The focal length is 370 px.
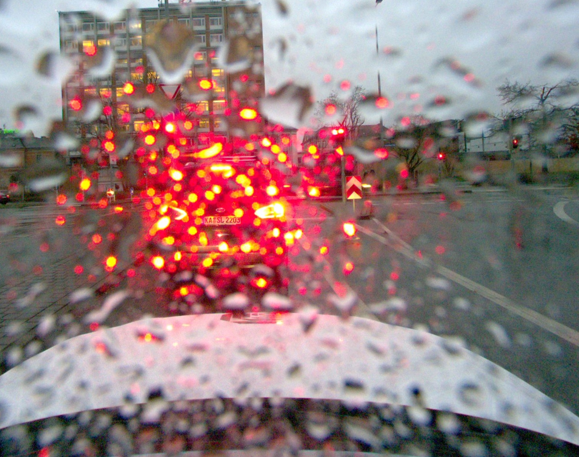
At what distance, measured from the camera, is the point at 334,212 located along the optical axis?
12.8 m

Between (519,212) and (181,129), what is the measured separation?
1130cm

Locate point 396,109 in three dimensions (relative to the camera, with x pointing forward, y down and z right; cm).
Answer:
(1205, -380, 340)

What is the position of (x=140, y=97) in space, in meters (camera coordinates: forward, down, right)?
(11.52, -4.31, -5.02)

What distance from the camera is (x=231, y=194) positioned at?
189 inches

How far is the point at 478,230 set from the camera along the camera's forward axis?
9815 mm

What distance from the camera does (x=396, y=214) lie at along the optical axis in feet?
41.2

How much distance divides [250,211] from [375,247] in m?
8.50

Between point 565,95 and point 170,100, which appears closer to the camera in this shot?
point 170,100

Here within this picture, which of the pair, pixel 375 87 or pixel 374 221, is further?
pixel 375 87

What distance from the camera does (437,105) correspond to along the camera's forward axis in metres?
11.8

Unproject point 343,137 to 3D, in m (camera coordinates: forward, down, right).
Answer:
(12.51, -3.05, 1.76)

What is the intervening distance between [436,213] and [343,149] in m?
3.51

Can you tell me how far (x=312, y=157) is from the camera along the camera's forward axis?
41.5ft

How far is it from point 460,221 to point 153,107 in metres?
10.2

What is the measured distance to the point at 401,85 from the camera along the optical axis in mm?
11854

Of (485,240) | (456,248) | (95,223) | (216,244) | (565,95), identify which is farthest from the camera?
(565,95)

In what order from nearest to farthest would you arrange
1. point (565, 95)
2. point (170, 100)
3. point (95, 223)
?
1. point (170, 100)
2. point (95, 223)
3. point (565, 95)

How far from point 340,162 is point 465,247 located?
574 cm

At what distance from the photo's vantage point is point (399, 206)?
41.0 feet

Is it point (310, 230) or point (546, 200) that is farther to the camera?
point (546, 200)

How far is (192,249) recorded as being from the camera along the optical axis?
4.71 meters

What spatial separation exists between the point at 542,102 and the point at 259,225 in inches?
2184
